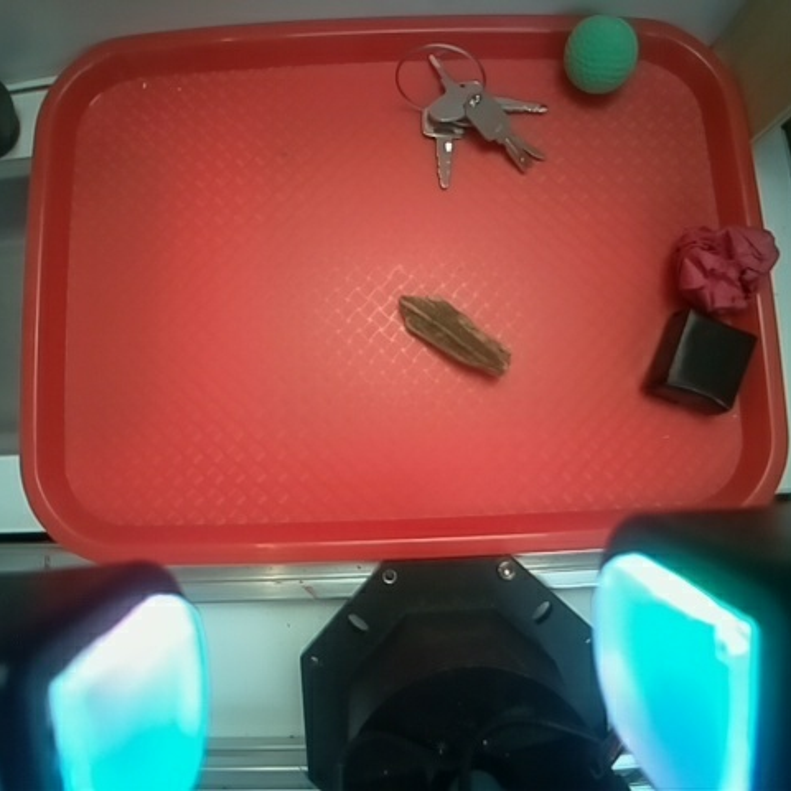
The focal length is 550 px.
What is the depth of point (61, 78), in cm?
28.7
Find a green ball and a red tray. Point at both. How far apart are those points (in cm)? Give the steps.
Green ball: at (600, 55), depth ~ 29.0 cm
Red tray: at (236, 330), depth ~ 29.7 cm
Offset across the image ~ 25.4 cm
Depth offset = 29.7 - 29.0 = 0.7 cm
Total distance = sqrt(offset across the image**2 + depth offset**2) = sqrt(25.4**2 + 0.7**2) = 25.4 cm
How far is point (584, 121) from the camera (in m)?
0.313
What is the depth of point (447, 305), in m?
0.296
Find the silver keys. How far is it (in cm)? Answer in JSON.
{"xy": [465, 116], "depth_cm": 30.3}
